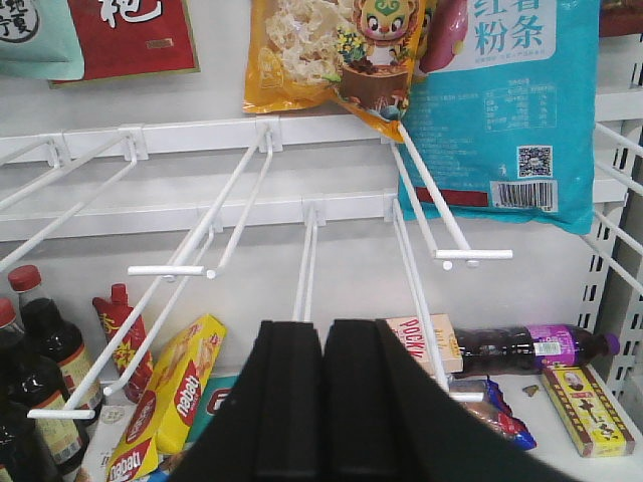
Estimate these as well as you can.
Taking depth into account, pixel [311, 443] and pixel [221, 187] are 53.4 cm apart.
Looking at pixel [388, 350] and pixel [116, 231], what sits nearer the lens is pixel [388, 350].
The depth of pixel [409, 18] is 42.4 cm.
From the viewpoint of this photo, pixel [221, 187] is 59.0 cm away.
The segment joining pixel [411, 323] and pixel [388, 350] has a length of 58.9 cm.
The distance from the camera to pixel [311, 443] is 7.7 cm.
The picture puts pixel [27, 335] at a depth of 55.8 cm.
The distance from pixel [116, 231] to pixel [409, 18] is 40.7 cm.
